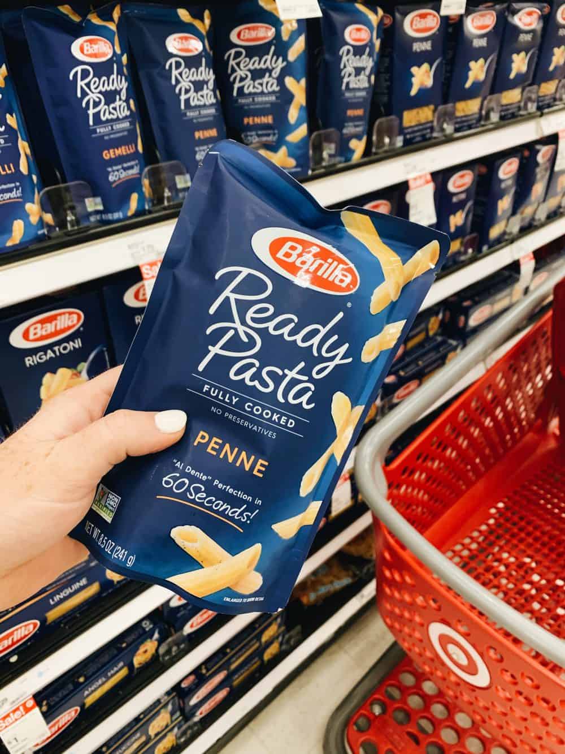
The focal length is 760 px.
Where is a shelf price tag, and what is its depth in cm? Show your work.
Location: (422, 199)
Edge pixels: (420, 175), (424, 224)
Apparent size = sqrt((424 - 420)^2 + (224 - 175)^2) = 49 px
Real size ≈ 7.1 cm
Distance from the camera = focal length * real size / apparent size = 760 * 7.1 / 49 = 110.1 cm
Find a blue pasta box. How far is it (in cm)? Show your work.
Location: (474, 59)
Edge pixels: (460, 129), (483, 4)
Apparent size = sqrt((483 - 460)^2 + (129 - 4)^2) = 127 px
Real size ≈ 19.1 cm
Distance from the camera = focal length * real size / apparent size = 760 * 19.1 / 127 = 114.3 cm
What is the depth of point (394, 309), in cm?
61.2
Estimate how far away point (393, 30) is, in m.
1.002
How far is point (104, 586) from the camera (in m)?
0.932
